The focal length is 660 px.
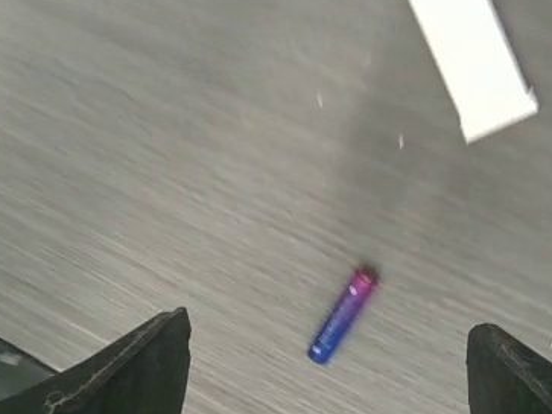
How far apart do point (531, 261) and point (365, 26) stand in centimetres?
10.5

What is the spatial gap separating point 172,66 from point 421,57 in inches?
3.97

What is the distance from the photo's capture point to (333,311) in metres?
0.263

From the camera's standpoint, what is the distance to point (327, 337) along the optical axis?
0.870 feet

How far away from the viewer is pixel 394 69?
24.0cm

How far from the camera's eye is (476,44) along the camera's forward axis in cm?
22.6

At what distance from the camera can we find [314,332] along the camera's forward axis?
0.274 meters

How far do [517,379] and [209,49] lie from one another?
0.647 ft

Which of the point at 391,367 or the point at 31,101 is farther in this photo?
the point at 31,101

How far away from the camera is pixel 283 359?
282 mm

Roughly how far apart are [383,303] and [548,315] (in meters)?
0.063

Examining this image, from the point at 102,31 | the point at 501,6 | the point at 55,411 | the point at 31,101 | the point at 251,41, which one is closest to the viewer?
the point at 55,411

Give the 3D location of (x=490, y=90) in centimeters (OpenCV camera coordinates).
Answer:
(7.5, -4.0, 22.7)

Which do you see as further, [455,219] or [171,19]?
[171,19]

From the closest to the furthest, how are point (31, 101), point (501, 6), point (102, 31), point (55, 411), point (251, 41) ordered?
point (55, 411) < point (501, 6) < point (251, 41) < point (102, 31) < point (31, 101)

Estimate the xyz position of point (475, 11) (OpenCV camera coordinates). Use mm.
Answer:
(68, -66, 224)

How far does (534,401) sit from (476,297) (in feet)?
0.510

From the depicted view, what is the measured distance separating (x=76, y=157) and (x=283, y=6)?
11.6 cm

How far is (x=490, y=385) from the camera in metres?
0.120

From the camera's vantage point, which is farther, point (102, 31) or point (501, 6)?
point (102, 31)

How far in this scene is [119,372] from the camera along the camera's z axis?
0.355 ft

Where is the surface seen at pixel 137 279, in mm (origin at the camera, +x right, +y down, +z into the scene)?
(-62, 33, 303)

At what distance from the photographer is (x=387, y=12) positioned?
238 mm
